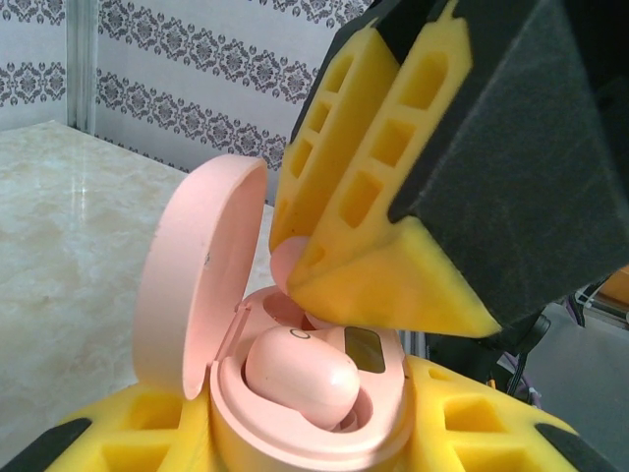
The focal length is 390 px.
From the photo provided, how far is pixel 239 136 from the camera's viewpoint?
2.443ft

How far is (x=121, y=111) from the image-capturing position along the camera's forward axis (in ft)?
2.568

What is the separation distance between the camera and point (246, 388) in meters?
0.068

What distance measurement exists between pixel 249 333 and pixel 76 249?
0.453 meters

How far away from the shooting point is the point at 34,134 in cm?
66.9

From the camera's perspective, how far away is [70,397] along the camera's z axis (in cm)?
30.5

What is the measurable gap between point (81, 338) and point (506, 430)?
38.4cm

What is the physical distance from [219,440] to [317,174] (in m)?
0.061

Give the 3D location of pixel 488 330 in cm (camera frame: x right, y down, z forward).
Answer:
(3.5, 1.8, 7.4)

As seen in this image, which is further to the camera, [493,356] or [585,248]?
[493,356]

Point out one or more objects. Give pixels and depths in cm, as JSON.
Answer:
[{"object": "open pink case", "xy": [260, 437], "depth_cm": 6.1}]

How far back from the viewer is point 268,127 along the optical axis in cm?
72.3

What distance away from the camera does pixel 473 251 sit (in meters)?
0.064

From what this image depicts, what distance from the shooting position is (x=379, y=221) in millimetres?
64

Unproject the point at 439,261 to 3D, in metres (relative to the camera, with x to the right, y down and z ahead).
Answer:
(0.021, 0.004, 0.063)

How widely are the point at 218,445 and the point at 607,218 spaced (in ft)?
0.258

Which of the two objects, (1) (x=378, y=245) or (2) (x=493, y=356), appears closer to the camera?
(1) (x=378, y=245)
